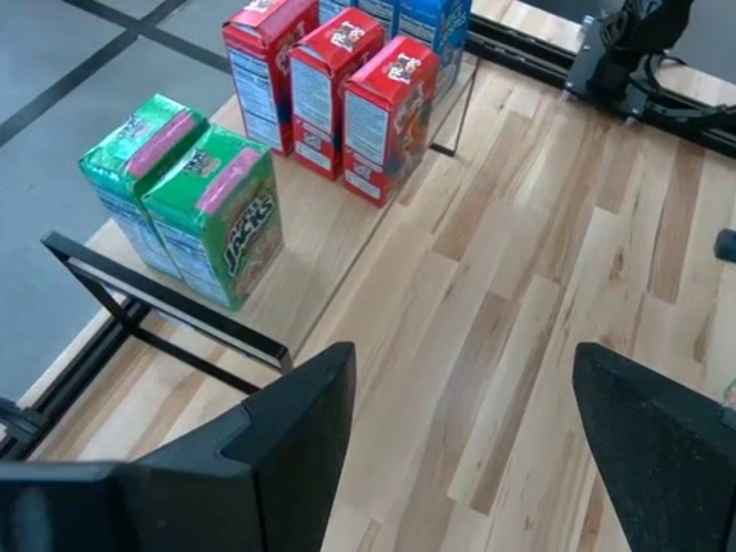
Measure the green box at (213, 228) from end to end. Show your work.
Real size: about 9.3 cm
Opposite edges: (178, 265), (272, 168)
Size in pixels = sqrt((272 - 178)^2 + (265 - 168)^2) = 135 px
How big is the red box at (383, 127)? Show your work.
Real size: about 13.5 cm
Opposite edges: (373, 202), (397, 36)
Size in pixels = sqrt((397 - 373)^2 + (202 - 36)^2) = 168 px
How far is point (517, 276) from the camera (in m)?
0.608
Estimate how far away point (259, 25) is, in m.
0.363
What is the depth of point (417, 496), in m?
0.474
